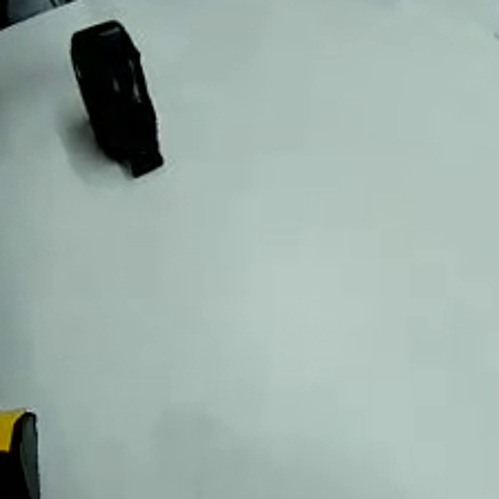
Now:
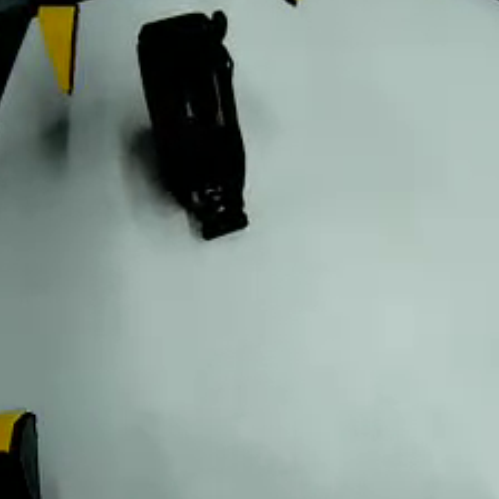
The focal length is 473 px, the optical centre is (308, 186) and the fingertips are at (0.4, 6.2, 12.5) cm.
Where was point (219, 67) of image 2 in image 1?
[131, 56]
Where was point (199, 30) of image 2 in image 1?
[114, 32]
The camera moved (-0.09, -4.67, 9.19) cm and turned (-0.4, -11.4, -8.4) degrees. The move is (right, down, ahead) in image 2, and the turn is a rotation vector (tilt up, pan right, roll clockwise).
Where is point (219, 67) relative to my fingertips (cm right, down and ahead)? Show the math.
Match in image 1: (131, 56)
Lens distortion: too large to triangulate
Estimated depth ~ 23.5 cm
Right of the camera ~ -4.6 cm
Down from the camera ~ -6.1 cm
From the fingertips = (right, down, depth) - fingertips = (-4.6, -6.1, 23.5) - (0.4, 6.2, 12.5) = (-5.0, -12.3, 11.0) cm
Is that point where the fingertips would close? no
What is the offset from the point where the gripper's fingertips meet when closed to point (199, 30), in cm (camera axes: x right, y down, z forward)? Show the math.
Match in image 1: (114, 32)
Lens distortion: too large to triangulate
Estimated depth ~ 23.6 cm
Right of the camera ~ -5.8 cm
Down from the camera ~ -8.3 cm
From the fingertips = (right, down, depth) - fingertips = (-5.8, -8.3, 23.6) - (0.4, 6.2, 12.5) = (-6.2, -14.5, 11.1) cm
Is that point where the fingertips would close? no
